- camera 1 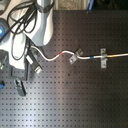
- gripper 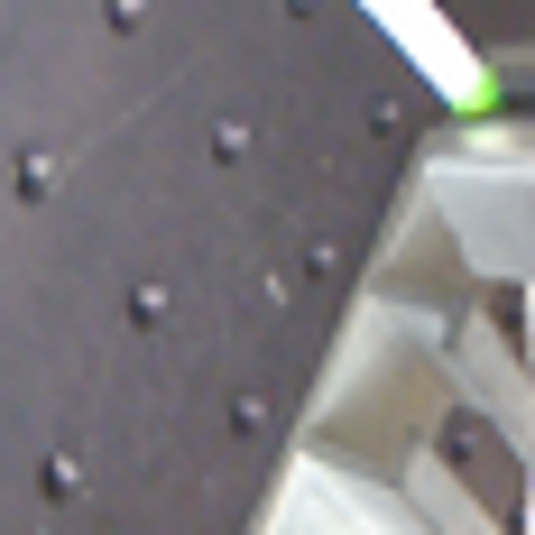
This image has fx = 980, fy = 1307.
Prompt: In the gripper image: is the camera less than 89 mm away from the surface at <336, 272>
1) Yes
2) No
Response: 2

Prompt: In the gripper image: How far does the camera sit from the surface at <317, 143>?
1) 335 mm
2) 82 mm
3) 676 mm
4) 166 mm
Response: 4

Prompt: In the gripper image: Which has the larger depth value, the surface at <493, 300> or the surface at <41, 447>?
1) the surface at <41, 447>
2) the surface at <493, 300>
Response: 2

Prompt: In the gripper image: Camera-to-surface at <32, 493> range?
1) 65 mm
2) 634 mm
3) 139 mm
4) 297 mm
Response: 3

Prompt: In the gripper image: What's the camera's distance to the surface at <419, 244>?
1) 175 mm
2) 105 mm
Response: 1

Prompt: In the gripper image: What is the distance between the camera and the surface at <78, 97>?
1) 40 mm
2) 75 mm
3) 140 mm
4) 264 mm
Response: 3

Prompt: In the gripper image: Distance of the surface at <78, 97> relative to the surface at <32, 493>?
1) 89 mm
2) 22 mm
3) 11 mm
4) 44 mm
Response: 4

